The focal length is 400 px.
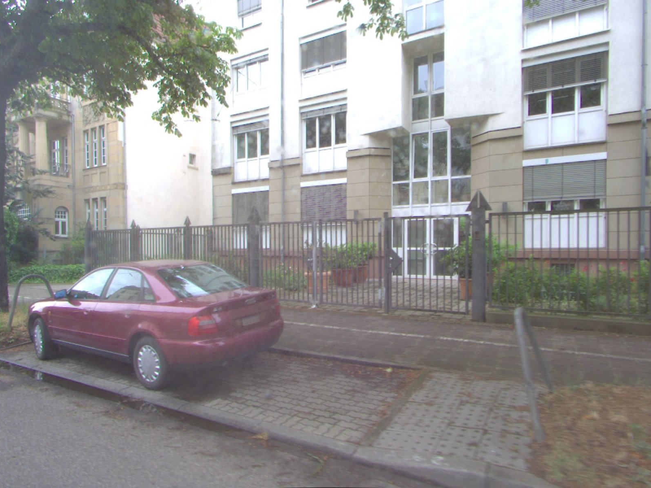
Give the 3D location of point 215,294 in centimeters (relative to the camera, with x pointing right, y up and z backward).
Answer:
(-130, -57, -474)

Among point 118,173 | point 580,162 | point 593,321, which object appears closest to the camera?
point 593,321

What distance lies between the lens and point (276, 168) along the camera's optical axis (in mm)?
17123

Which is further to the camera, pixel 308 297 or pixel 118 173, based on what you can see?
pixel 118 173

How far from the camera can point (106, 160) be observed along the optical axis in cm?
2639

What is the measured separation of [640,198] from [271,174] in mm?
12749

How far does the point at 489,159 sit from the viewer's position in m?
12.9

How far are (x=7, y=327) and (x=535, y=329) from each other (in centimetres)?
940

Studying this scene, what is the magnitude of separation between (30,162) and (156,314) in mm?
26217

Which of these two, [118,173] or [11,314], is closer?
[11,314]

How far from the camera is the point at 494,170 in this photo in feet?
41.9

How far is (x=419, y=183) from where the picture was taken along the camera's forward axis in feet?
49.8

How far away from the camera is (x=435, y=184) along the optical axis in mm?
15662

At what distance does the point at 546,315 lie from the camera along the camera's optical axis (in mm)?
7018

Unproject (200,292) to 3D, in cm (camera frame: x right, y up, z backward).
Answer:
(-150, -56, -479)

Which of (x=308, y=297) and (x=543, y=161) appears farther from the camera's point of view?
(x=543, y=161)

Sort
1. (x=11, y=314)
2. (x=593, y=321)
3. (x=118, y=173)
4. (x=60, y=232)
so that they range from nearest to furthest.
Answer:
(x=593, y=321), (x=11, y=314), (x=118, y=173), (x=60, y=232)

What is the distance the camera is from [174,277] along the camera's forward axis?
19.6ft

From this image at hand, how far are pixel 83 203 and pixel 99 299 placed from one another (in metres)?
22.9

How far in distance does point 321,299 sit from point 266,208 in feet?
29.7

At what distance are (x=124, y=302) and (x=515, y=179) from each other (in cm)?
1156

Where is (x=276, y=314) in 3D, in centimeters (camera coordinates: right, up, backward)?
(-65, -89, -525)

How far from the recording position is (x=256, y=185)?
1766 cm
